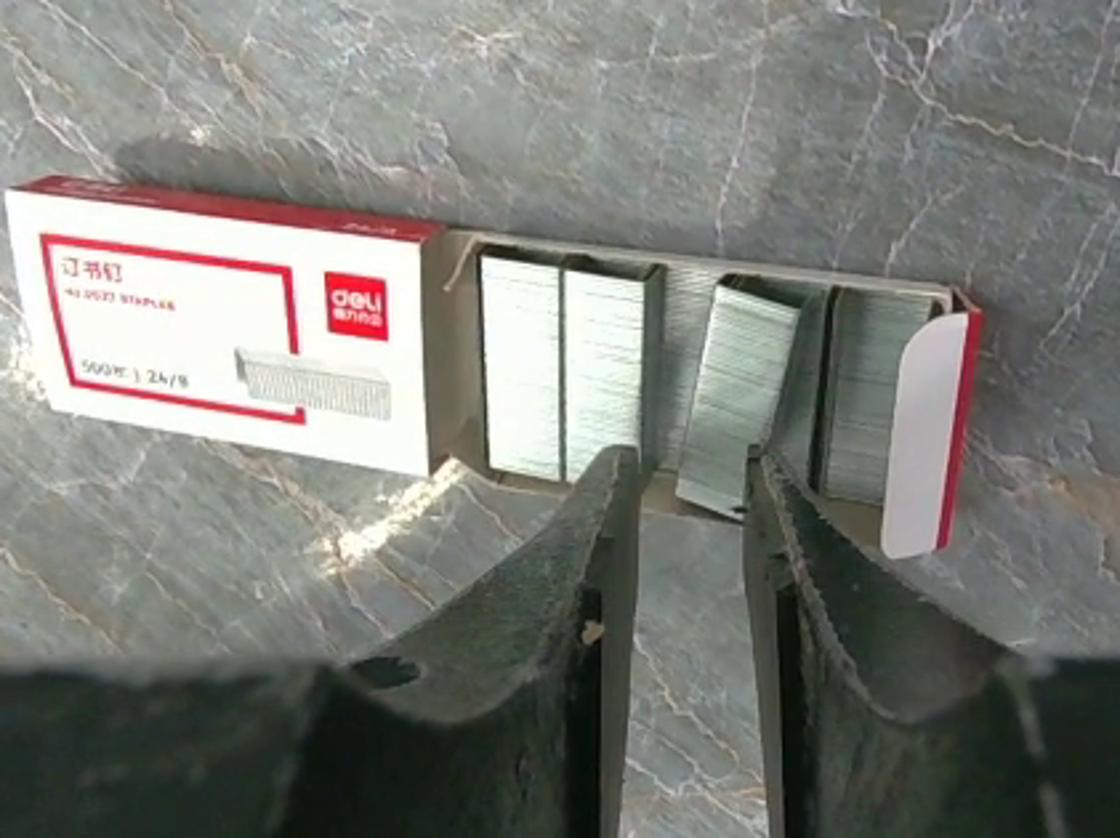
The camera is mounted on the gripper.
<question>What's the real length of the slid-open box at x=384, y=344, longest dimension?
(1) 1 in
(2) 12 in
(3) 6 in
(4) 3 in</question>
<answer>(3) 6 in</answer>
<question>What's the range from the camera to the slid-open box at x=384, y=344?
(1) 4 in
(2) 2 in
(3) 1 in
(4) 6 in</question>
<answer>(4) 6 in</answer>
